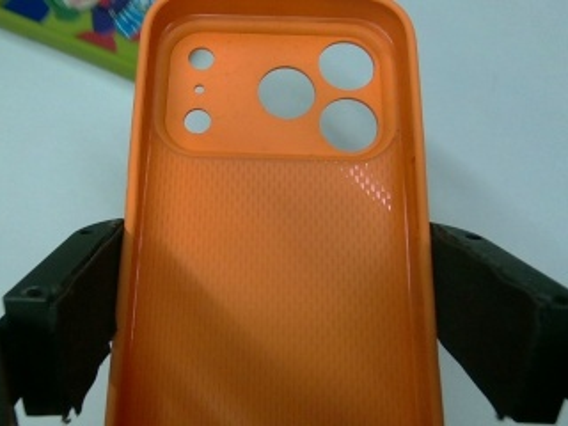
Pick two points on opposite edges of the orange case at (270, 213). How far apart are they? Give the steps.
Physical span ≈ 6.6 cm
Opposite edges: (126, 213), (426, 213)
Apparent span = 426 - 126 = 300 px
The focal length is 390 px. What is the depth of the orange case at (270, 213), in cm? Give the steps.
Distance = focal length × physical span / apparent span = 390 × 6.6 / 300 = 8.6 cm
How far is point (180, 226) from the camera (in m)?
0.09
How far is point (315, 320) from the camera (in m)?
0.08
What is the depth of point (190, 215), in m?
0.09
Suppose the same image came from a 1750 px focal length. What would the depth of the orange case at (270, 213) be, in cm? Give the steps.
Distance = focal length × physical span / apparent span = 1750 × 6.6 / 300 = 38.5 cm
